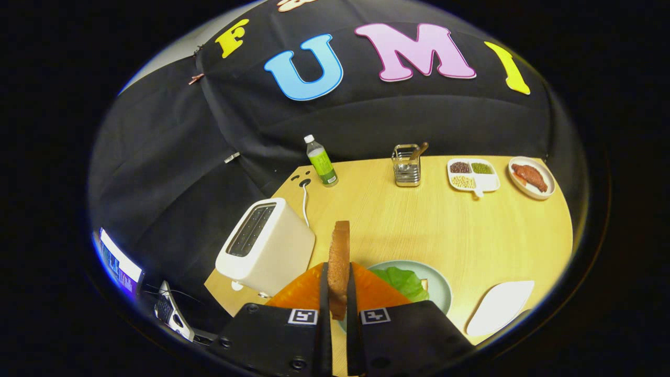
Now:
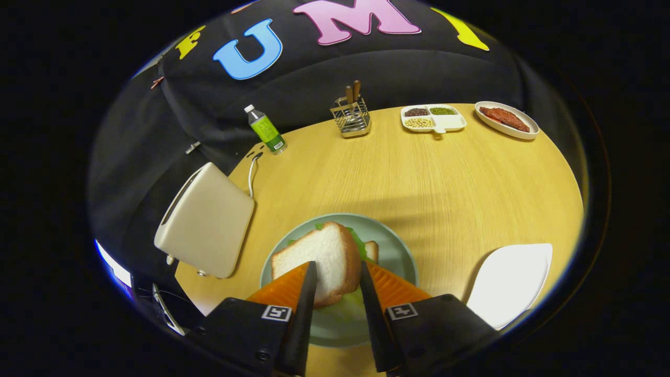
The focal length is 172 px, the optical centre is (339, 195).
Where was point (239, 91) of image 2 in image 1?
[291, 111]
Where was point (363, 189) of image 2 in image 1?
[417, 240]
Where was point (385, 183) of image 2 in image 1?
[434, 236]
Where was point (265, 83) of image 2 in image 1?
[320, 109]
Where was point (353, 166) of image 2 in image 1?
[408, 216]
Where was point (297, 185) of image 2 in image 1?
[357, 225]
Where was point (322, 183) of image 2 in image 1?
[382, 228]
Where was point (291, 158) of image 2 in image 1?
[346, 195]
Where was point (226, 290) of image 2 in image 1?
hidden
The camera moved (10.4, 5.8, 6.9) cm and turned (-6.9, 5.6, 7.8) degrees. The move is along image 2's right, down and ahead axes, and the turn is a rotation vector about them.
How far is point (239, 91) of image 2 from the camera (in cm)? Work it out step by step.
In image 1: (291, 111)
Lens distortion: too large to triangulate
Depth by eye: about 53.9 cm
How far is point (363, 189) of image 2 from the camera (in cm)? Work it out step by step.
In image 1: (417, 240)
Lens distortion: too large to triangulate
Depth by eye: about 28.6 cm
